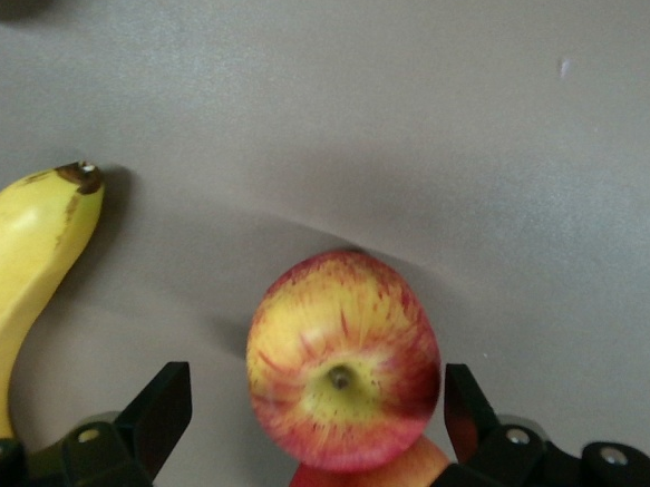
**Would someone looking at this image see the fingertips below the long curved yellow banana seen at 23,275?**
Yes

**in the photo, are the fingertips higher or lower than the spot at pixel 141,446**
Higher

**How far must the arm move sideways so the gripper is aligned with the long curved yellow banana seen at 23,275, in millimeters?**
109mm left

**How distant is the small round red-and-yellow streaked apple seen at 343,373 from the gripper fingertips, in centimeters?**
Roughly 3.0cm

